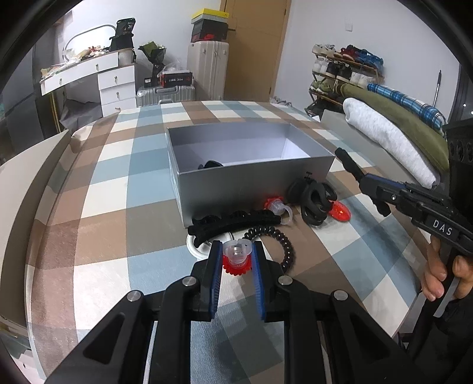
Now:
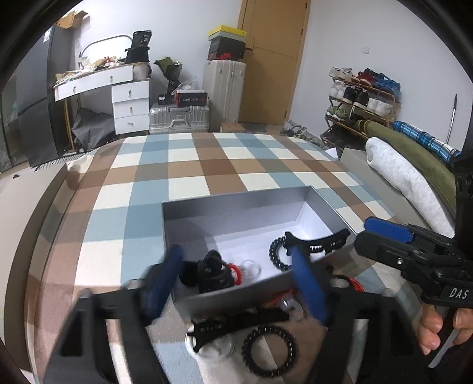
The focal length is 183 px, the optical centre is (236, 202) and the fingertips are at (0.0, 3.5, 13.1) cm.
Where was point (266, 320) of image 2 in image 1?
[260, 220]
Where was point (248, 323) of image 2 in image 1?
[244, 220]
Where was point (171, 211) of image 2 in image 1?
[176, 137]
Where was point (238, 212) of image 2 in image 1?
[230, 142]
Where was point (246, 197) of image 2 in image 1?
[236, 128]
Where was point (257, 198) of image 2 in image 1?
[246, 130]
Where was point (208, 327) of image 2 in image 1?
[206, 221]
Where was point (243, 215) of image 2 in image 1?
[234, 146]
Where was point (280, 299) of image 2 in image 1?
[270, 204]
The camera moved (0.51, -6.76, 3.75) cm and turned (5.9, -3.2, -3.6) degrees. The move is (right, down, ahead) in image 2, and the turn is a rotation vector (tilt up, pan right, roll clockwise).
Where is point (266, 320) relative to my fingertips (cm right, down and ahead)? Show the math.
Same point in image 1: (260, 220)
Lens distortion: too large to triangulate
Depth by eye ≈ 13.6 cm
Right of the camera ≈ 2.6 cm
Down from the camera ≈ 10.5 cm
From the fingertips = (right, down, depth) - fingertips = (2.6, 10.5, 13.6) - (0.0, 3.5, 13.1) = (2.6, 7.0, 0.5) cm
Between the fingers? no
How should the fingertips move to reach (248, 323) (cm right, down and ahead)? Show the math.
Same point in image 1: (244, 220)
Lens distortion: too large to triangulate
Depth by eye ≈ 13.1 cm
Right of the camera ≈ 1.1 cm
Down from the camera ≈ 10.4 cm
From the fingertips = (right, down, depth) - fingertips = (1.1, 10.4, 13.1) - (0.0, 3.5, 13.1) = (1.1, 6.9, 0.0) cm
Between the fingers? no
